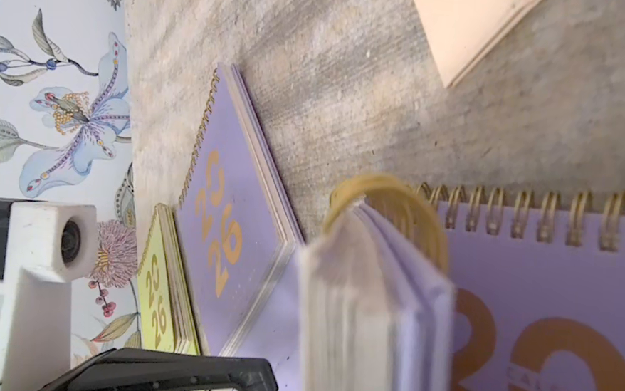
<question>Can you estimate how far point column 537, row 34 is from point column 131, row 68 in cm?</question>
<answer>59.6 centimeters</answer>
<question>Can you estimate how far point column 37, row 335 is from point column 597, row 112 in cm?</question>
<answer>22.3 centimeters</answer>
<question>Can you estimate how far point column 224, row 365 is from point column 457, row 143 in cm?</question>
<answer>13.3 centimeters</answer>
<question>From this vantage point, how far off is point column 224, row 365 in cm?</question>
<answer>21.1 centimeters</answer>
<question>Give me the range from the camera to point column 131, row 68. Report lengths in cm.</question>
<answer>64.6 centimeters</answer>
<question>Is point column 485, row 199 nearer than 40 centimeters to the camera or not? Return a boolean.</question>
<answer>true</answer>
